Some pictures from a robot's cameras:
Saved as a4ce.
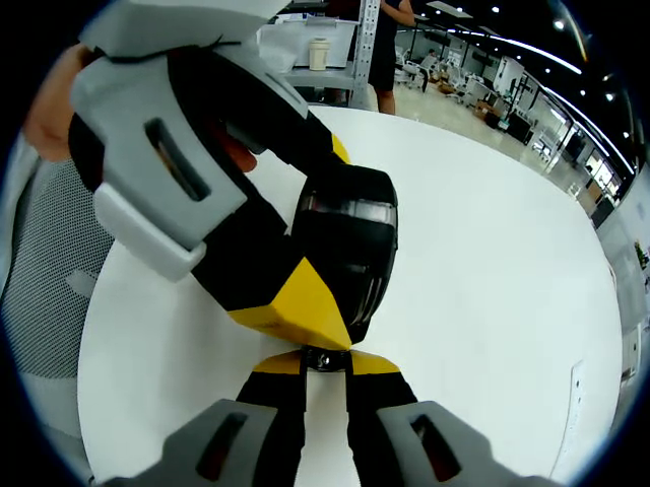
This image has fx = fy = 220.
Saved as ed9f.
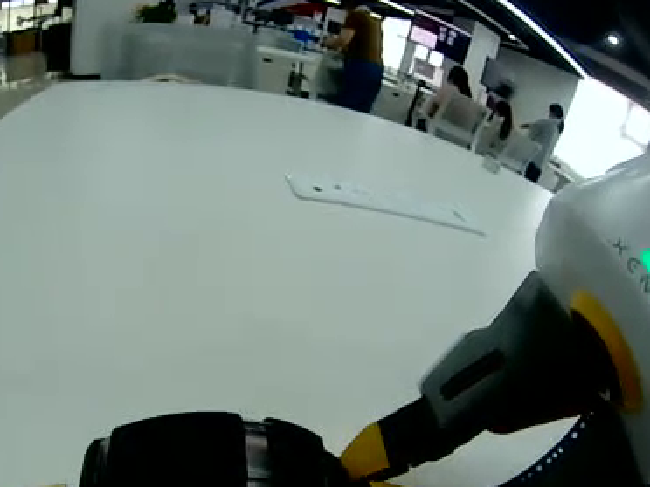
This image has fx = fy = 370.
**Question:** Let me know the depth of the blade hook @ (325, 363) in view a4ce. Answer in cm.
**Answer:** 11.2

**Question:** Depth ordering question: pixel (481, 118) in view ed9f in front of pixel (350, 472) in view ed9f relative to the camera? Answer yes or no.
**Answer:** No.

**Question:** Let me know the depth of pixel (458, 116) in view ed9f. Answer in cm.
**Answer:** 312.3

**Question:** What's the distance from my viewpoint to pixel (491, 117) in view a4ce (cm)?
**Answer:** 259.8

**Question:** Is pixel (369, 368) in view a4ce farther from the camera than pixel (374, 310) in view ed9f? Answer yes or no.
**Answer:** No.

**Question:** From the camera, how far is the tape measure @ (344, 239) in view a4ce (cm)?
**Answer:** 7.9

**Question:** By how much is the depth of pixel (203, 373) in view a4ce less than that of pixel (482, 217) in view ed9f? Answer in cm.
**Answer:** 48.6

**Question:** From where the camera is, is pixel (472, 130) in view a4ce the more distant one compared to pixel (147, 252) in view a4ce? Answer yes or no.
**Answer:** Yes.

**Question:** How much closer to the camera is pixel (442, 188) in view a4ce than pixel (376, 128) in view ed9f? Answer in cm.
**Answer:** 67.2

